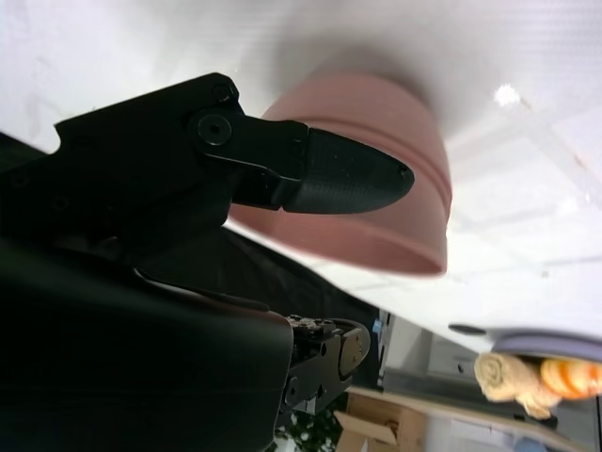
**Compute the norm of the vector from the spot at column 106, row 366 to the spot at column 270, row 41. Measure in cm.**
19.2 cm.

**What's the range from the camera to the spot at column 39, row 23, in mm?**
236 mm.

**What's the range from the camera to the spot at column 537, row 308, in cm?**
46.3 cm.

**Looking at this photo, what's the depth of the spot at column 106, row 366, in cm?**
6.6 cm.

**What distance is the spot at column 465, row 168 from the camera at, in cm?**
26.4 cm.

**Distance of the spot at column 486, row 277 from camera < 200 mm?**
No.

